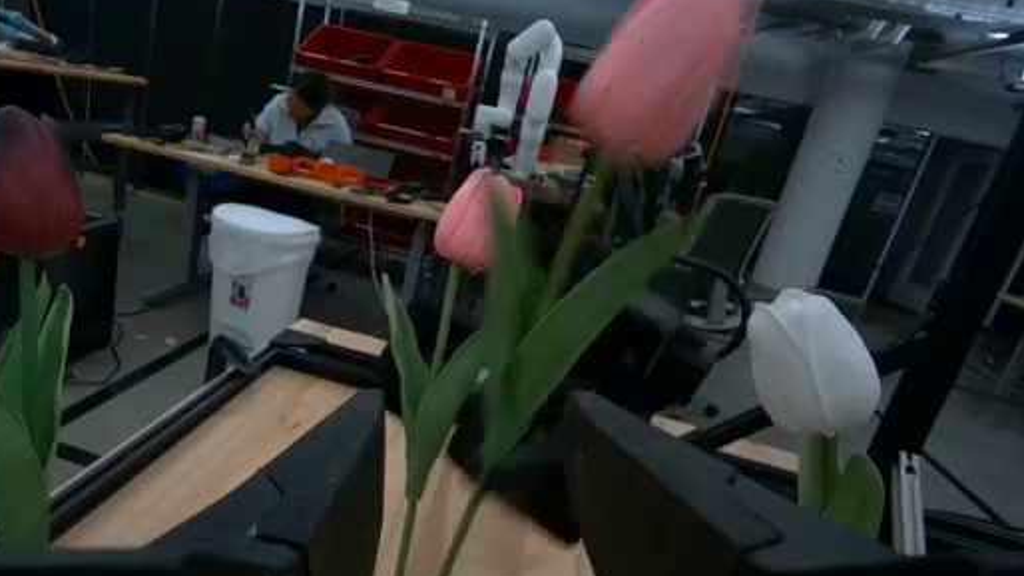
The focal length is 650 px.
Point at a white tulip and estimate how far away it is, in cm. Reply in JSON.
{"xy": [815, 377], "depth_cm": 20.4}
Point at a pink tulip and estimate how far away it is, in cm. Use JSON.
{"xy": [463, 240], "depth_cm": 29.1}
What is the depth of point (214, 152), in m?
2.995
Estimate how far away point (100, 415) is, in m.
2.158
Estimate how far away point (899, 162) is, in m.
4.717
